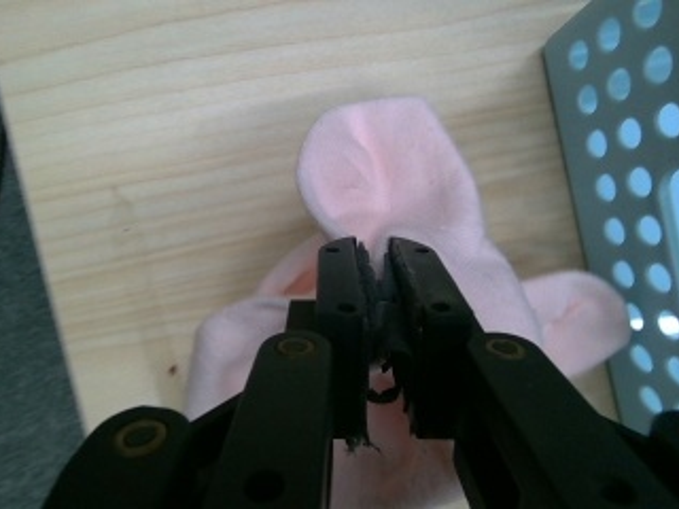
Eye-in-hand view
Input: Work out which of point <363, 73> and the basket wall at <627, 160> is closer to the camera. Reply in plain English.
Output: the basket wall at <627, 160>
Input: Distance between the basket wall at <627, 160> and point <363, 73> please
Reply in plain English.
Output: About 9.2 centimetres apart.
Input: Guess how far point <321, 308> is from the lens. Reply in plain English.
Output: Approximately 8.2 centimetres.
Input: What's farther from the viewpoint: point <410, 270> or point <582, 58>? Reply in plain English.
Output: The farther one is point <582, 58>.
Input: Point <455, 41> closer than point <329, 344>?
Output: no
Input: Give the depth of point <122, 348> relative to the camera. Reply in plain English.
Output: The camera is 16.2 centimetres from point <122, 348>.
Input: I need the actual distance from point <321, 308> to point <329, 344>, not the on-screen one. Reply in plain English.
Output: Just about 0.9 centimetres.
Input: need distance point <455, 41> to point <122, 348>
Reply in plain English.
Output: Just about 16.5 centimetres.
